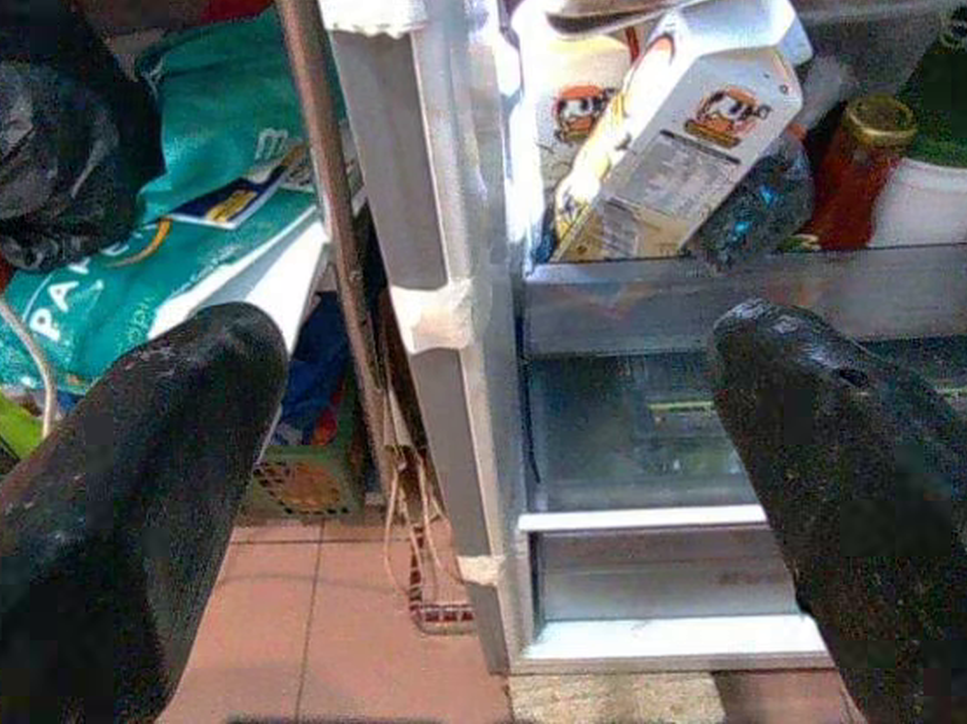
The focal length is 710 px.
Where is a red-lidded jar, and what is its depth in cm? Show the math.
Position in the image: (873, 135)
Edges: (824, 249), (890, 97)
Span in the image = sqrt((890 - 824)^2 + (249 - 97)^2) = 166 px
Actual span: about 9.6 cm
Distance = focal length * actual span / span in the image = 710 * 9.6 / 166 = 41.1 cm
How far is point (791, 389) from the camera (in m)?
0.079
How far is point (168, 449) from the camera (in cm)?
6.6
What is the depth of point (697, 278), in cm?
44.6
